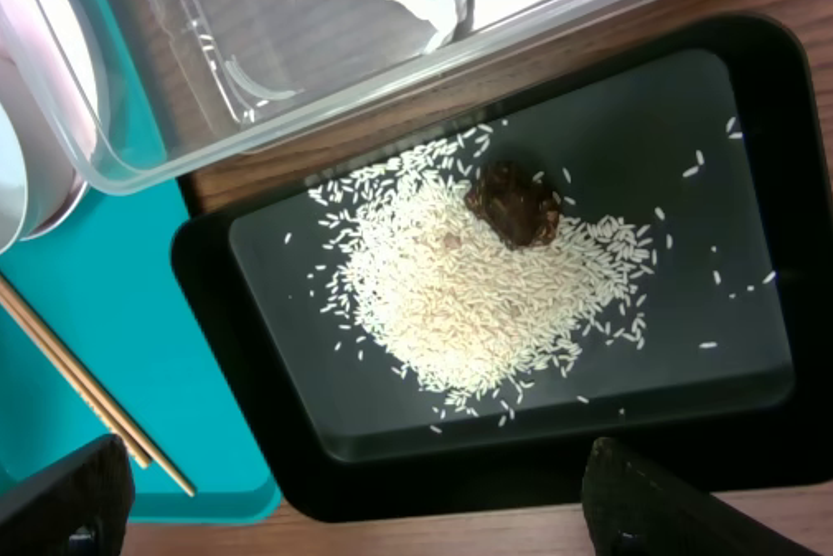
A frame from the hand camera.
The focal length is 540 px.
What is the lateral distance, with direction, from the gripper tips to the black tray near (749, 418)?
It's 184 millimeters right.

How far forward along the gripper's axis does the black tray near (749, 418) sit relative to the gripper's fingertips?
The black tray near (749, 418): 127 millimeters.

